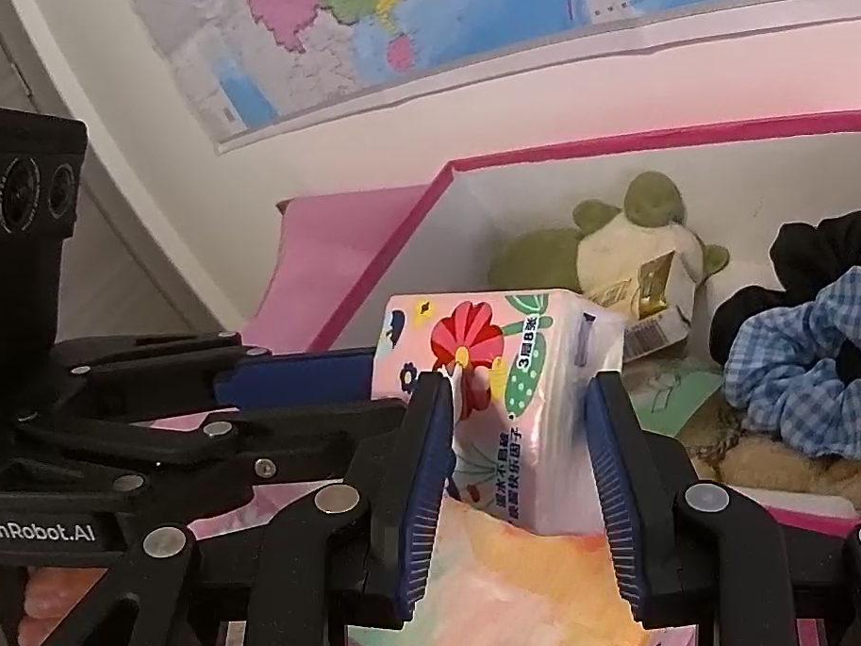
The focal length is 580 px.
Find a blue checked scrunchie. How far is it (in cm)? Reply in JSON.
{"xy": [779, 374], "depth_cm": 19.6}
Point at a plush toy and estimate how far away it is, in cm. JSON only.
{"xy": [611, 242], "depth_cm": 29.9}
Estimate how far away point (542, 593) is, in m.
0.171
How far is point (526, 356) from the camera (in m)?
0.120
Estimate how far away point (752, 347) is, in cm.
21.0
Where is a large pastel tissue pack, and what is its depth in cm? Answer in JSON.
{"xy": [522, 357], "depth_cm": 12.0}
